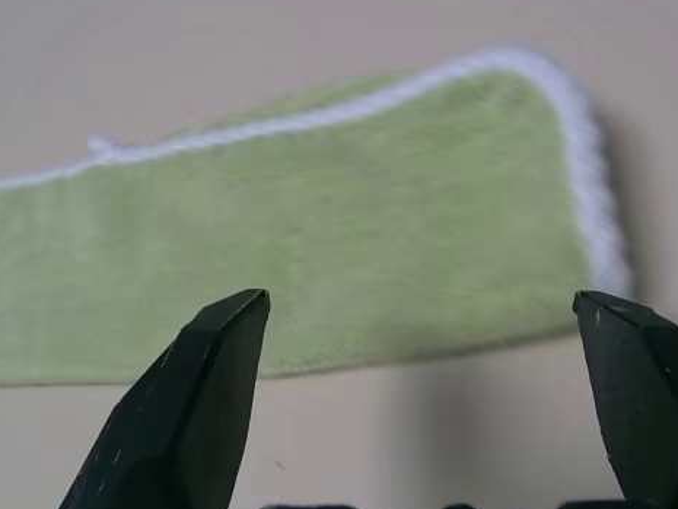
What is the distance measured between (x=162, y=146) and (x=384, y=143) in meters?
0.120

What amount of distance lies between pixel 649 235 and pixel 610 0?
0.109 meters

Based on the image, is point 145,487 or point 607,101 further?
point 607,101

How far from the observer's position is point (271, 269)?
21.6 centimetres

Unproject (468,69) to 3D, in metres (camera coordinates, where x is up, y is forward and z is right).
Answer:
(0.073, 0.228, 0.052)

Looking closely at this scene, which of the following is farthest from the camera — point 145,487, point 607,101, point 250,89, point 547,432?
point 250,89

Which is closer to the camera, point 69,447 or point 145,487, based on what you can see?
point 145,487

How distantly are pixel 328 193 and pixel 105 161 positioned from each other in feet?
0.462

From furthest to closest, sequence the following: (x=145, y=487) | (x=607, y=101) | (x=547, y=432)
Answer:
(x=607, y=101)
(x=547, y=432)
(x=145, y=487)

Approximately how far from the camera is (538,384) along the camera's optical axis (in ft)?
0.496

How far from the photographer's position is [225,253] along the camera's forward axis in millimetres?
231

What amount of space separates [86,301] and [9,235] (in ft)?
0.295

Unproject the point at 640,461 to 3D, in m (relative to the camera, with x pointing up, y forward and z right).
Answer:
(-0.034, 0.090, 0.049)

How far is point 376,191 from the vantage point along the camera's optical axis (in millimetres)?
215

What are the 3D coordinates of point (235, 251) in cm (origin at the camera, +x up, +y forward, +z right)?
(0.1, 22.9, -4.0)

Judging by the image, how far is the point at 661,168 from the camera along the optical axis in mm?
169

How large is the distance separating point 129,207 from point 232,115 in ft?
0.215

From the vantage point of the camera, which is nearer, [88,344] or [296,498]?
[296,498]

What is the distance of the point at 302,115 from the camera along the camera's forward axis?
10.19 inches

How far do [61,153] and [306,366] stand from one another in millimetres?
234

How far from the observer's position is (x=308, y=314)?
198mm

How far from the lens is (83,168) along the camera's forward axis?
0.307 meters

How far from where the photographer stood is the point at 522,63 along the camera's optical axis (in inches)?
8.54
